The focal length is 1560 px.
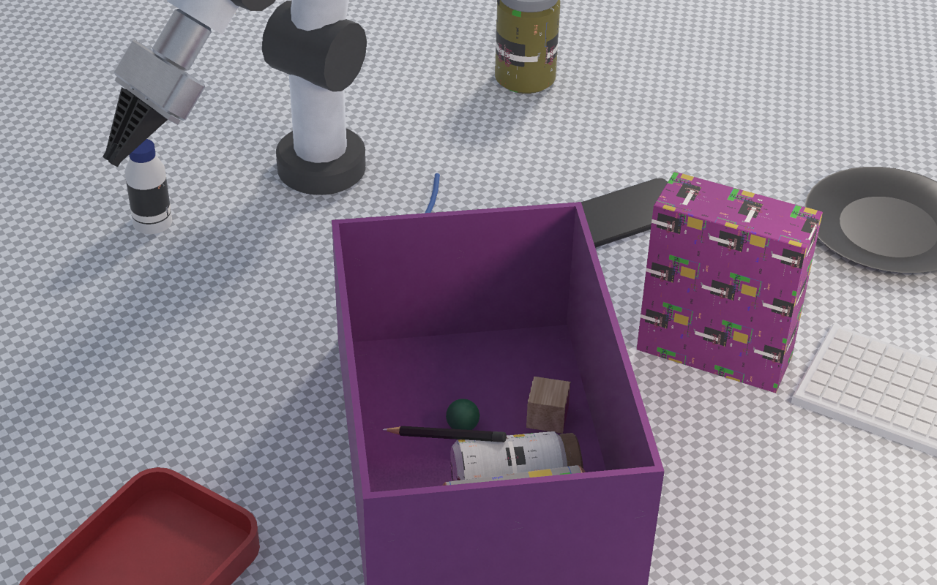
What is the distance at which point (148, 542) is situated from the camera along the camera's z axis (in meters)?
1.489

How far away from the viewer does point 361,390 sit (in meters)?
1.647

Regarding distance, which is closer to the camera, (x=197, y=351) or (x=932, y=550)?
(x=932, y=550)

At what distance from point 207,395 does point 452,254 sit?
29.8 centimetres

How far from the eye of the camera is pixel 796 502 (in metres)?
1.543

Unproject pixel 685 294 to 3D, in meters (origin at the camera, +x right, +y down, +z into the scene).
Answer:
(0.226, 0.002, 1.626)

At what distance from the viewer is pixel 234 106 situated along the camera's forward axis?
204.4 cm

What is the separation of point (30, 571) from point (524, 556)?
0.453m

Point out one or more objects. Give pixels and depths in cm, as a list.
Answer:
- block [547,404]: 158.2 cm
- pencil [449,433]: 150.4 cm

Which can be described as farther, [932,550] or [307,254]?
[307,254]

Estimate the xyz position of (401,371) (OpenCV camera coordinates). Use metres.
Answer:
(-0.072, 0.084, 1.671)

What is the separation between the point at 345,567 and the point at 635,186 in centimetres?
66.9

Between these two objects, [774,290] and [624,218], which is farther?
[624,218]

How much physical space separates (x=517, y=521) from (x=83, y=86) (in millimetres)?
1020

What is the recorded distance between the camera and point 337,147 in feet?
6.206

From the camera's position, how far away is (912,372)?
1661 millimetres

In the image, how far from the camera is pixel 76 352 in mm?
1688

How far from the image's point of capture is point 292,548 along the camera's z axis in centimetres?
149.0
